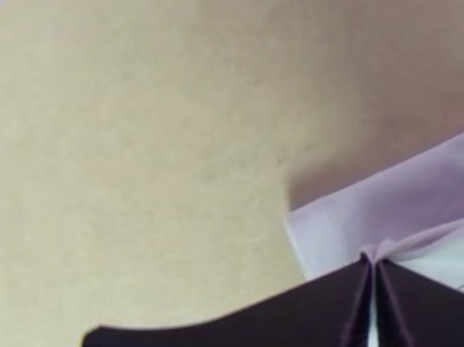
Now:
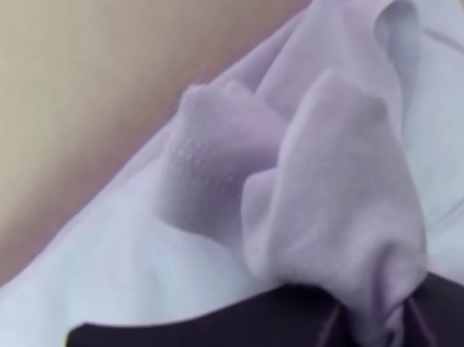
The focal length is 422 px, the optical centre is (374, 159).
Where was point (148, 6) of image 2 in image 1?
out of view
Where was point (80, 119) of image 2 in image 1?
out of view
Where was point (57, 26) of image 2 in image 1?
out of view
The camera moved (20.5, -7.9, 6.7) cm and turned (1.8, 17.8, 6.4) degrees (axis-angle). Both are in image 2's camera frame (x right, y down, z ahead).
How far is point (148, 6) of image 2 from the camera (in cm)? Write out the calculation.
Same point in image 1: out of view, so can't triangulate
Depth ~ 18.5 cm
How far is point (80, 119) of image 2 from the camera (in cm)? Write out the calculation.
Same point in image 1: out of view, so can't triangulate
Depth ~ 16.4 cm
